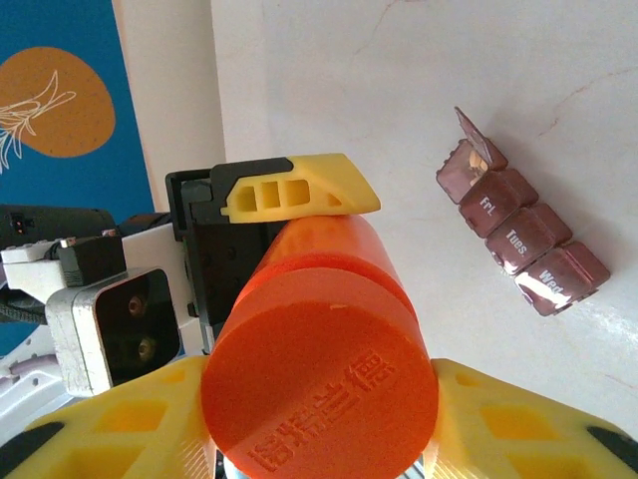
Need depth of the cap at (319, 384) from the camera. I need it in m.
approx. 0.078m
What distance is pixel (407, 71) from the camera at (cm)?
approx. 29.7cm
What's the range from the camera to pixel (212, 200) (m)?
approx. 0.174m
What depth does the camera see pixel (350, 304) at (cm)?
approx. 7.3cm
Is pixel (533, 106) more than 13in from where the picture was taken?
no
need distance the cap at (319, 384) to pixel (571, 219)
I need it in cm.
approx. 20.7cm
